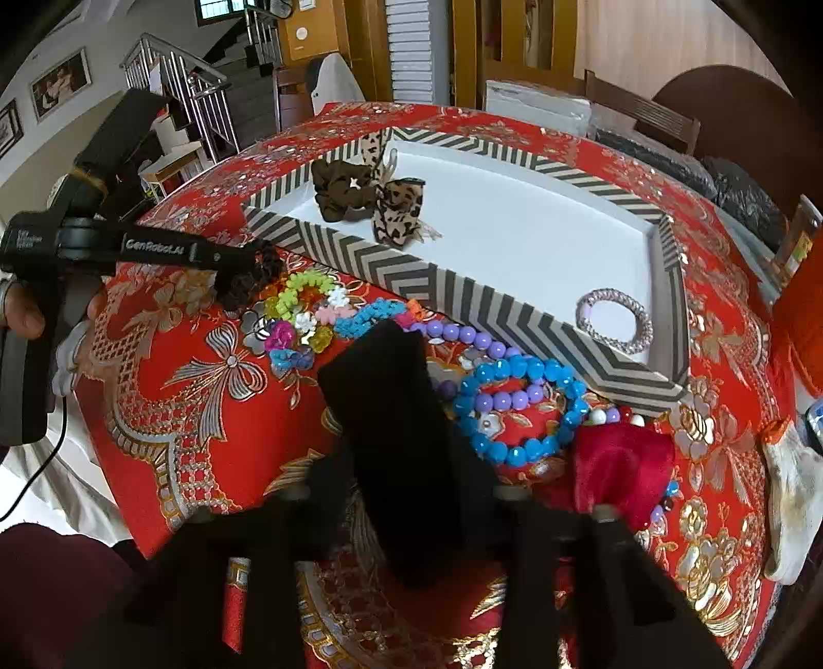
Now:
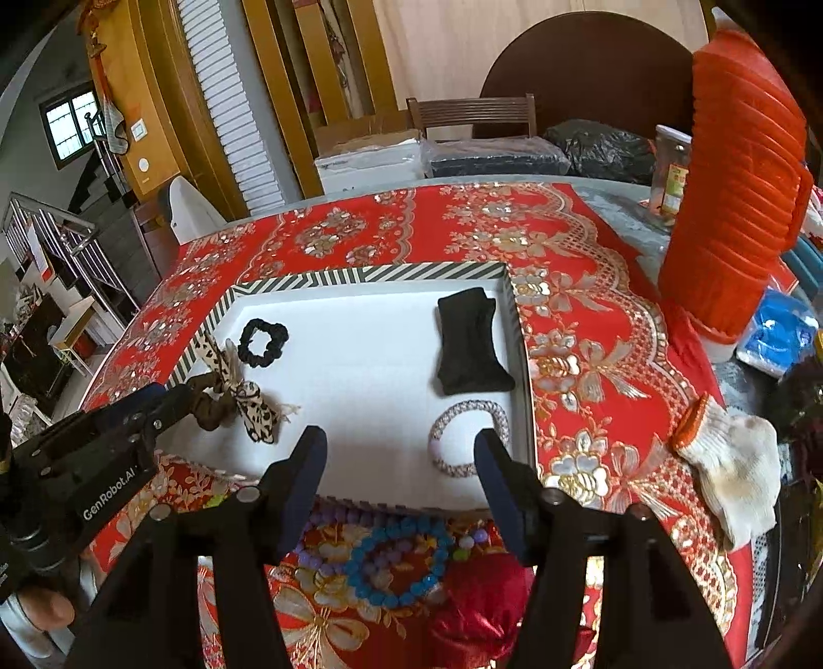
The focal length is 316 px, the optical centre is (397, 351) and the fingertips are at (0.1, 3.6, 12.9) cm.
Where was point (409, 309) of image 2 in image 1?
[568, 209]
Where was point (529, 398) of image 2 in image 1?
[681, 311]
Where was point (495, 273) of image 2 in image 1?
[652, 218]
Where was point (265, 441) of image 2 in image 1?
[394, 241]
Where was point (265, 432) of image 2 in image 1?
[398, 233]
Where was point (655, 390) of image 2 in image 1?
[754, 388]
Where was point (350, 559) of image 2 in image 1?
[465, 385]
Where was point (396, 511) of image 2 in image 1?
[553, 341]
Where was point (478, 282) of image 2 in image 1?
[634, 218]
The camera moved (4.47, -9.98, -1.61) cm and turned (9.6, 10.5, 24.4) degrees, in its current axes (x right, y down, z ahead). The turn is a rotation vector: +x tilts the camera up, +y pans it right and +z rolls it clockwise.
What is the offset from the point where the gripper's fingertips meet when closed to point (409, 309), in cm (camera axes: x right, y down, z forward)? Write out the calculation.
In image 1: (568, 209)
Lens distortion: too large to triangulate
Depth ≈ 31.6 cm
Right of the camera = (x - centre x) * depth / focal length = (409 - 397) * 31.6 / 316 = 1.2 cm
Down from the camera = (y - centre y) * depth / focal length = (309 - 351) * 31.6 / 316 = -4.2 cm
From the fingertips = (right, down, depth) - fingertips = (1.2, -4.2, 31.6) - (0.1, 3.6, 12.9) = (1.1, -7.8, 18.7) cm
Between the fingers? no
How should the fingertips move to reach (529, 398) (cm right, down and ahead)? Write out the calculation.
In image 1: (681, 311)
Lens distortion: too large to triangulate
Depth ≈ 19.1 cm
Right of the camera ≈ 8.6 cm
Down from the camera ≈ 3.0 cm
From the fingertips = (right, down, depth) - fingertips = (8.6, 3.0, 19.1) - (0.1, 3.6, 12.9) = (8.5, -0.6, 6.2) cm
Between the fingers? no
